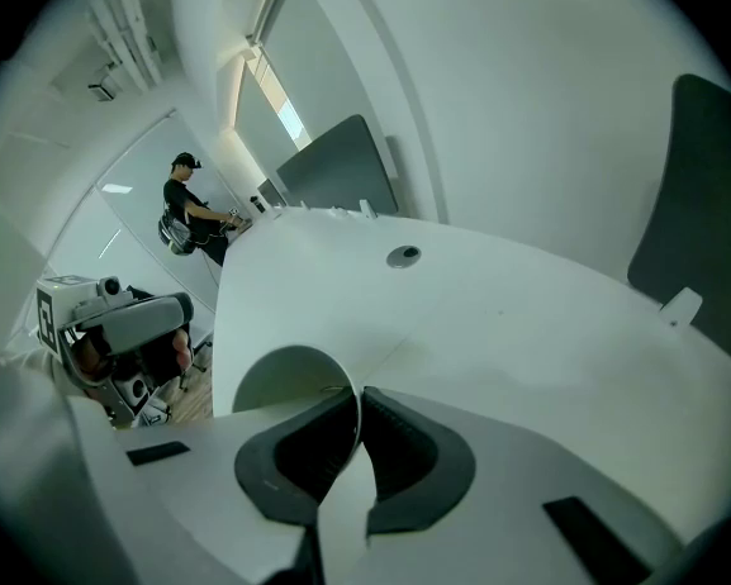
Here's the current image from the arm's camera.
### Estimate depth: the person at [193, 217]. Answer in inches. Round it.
Roughly 46 inches.

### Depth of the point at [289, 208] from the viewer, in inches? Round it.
Roughly 46 inches.

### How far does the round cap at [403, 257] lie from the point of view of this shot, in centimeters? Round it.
Roughly 33 centimeters.

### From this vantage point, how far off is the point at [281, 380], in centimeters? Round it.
Roughly 13 centimeters.

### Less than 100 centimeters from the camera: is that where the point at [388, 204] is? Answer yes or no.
Yes.

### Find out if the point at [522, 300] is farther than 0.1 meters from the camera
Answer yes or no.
Yes.

